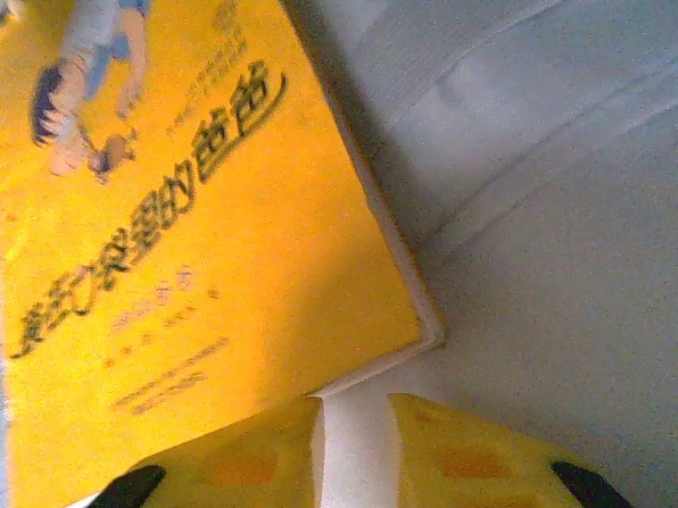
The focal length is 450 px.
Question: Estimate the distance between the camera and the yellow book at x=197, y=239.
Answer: 4.6 inches

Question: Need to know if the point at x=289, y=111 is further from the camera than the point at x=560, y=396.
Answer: Yes

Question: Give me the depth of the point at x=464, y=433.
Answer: 2.8 inches

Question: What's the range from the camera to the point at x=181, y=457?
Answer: 2.7 inches

